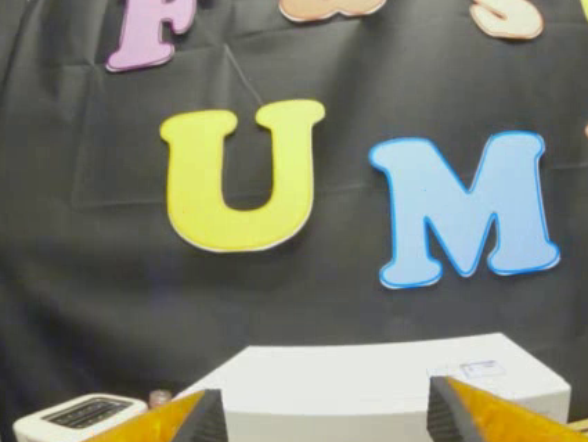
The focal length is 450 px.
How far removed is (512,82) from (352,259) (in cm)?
56.7

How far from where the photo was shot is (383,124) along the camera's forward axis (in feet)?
2.832

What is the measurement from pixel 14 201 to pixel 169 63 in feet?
1.729

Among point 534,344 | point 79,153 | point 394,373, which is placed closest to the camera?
point 394,373

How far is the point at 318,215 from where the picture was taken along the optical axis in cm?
84.4

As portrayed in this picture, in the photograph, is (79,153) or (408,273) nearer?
(408,273)

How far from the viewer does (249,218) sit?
0.849m

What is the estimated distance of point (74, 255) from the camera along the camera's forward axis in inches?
33.81

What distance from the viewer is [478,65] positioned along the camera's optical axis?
0.865 meters

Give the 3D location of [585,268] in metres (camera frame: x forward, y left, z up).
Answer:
(0.737, -0.574, -0.118)

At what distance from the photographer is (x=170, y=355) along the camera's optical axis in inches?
32.43

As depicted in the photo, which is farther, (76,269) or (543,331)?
(76,269)

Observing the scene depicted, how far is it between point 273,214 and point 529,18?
2.670 ft

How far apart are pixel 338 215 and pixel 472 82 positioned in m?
0.443

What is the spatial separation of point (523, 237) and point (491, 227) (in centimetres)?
6.8

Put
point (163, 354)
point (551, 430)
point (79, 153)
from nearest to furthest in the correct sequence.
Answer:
point (551, 430) < point (163, 354) < point (79, 153)

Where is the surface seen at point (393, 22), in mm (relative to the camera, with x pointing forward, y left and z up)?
(915, -229, 520)

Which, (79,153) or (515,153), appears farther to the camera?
(79,153)

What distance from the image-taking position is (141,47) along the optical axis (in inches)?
39.24

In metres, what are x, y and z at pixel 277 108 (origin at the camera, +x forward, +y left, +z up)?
(0.885, 0.036, 0.261)

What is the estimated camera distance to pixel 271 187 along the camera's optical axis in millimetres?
868

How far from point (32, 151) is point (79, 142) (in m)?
0.125

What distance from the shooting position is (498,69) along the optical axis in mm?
857
